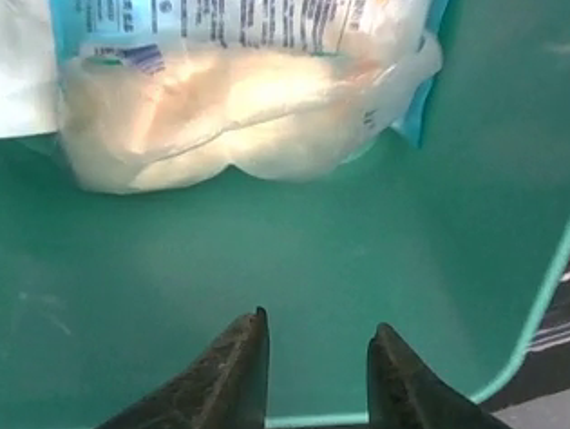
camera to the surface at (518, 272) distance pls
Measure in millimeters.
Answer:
185 mm.
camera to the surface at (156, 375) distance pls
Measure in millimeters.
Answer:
192 mm.
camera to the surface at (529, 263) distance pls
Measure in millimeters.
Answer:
180 mm.
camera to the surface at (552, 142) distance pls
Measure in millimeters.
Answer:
170 mm.
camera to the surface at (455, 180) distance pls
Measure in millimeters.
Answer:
222 mm.
